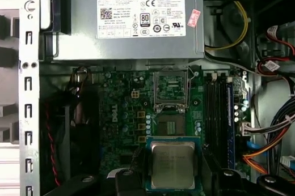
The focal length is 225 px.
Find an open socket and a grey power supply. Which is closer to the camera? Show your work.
Open socket: pixel (172, 125), depth ≈ 33.4 cm
Grey power supply: pixel (132, 15), depth ≈ 19.7 cm
Compare the depths: 19.7 < 33.4
Closer: grey power supply
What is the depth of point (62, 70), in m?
0.23
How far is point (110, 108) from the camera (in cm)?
33.7
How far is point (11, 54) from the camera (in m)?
0.35
